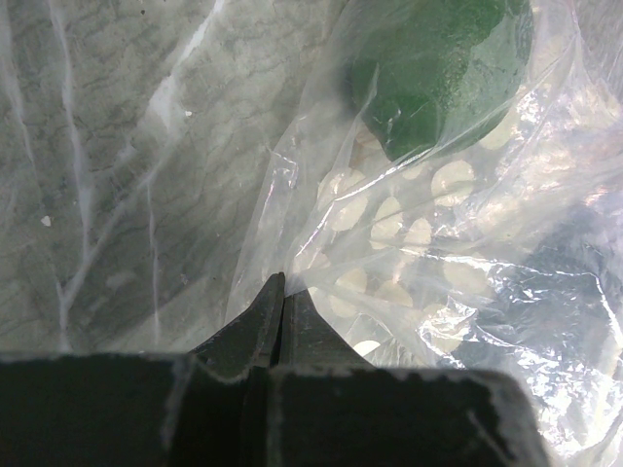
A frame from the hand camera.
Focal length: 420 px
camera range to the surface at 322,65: 166 mm.
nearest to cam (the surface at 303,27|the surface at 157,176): The surface at 157,176.
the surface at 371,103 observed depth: 177 mm.
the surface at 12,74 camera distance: 99 mm.
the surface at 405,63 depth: 170 mm.
